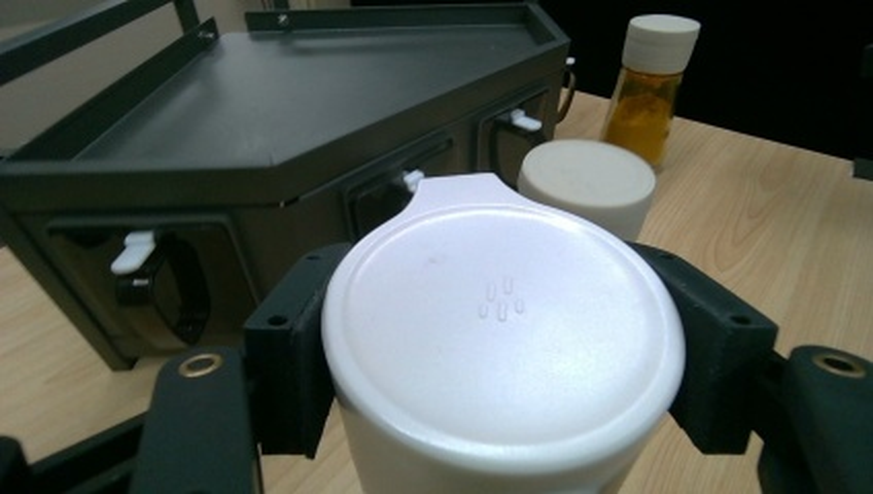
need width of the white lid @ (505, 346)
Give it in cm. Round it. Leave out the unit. 6
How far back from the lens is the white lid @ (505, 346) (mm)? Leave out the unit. 68
